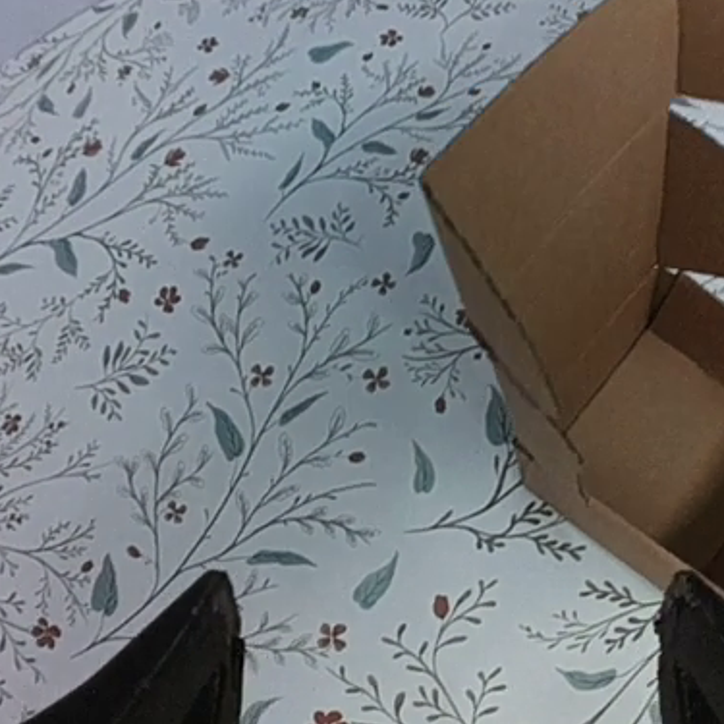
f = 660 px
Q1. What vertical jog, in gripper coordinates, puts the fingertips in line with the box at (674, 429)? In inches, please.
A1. Down: 4.6 inches.

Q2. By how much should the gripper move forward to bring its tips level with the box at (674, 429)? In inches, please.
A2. 7.5 inches.

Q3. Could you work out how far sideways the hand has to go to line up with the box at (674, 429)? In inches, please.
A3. Right: 4.5 inches.

